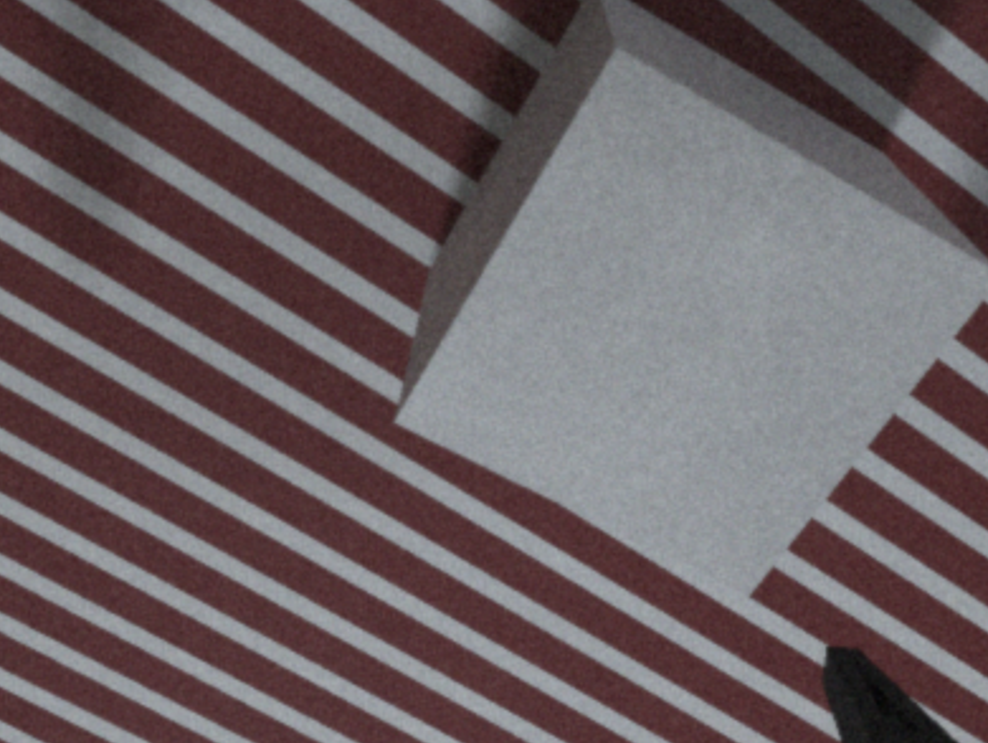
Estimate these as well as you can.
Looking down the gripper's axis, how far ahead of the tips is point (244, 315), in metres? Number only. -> 0.026
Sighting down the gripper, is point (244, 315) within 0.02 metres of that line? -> no
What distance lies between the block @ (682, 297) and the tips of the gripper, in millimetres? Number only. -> 55
